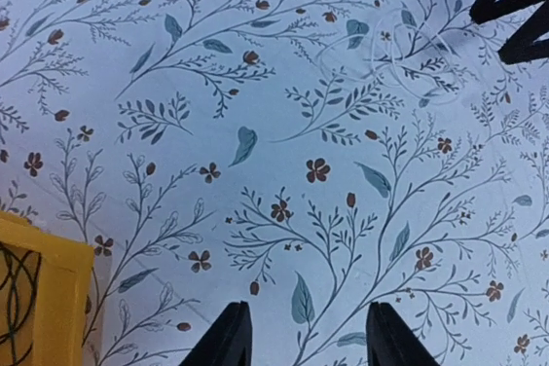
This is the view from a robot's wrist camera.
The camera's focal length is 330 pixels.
* **finger-to-yellow bin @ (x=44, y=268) gap:** 13.3 cm
